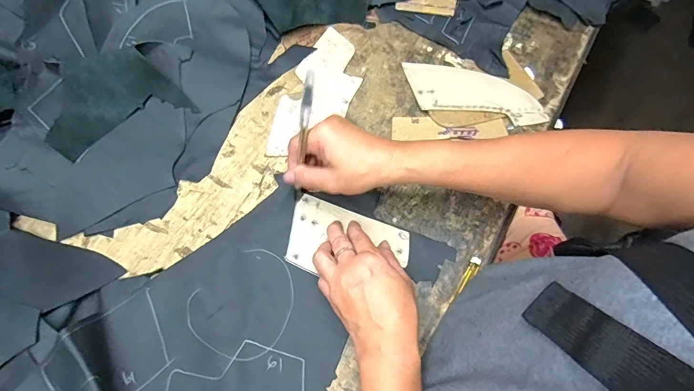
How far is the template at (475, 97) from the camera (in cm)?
46.1
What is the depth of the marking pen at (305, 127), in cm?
35.6
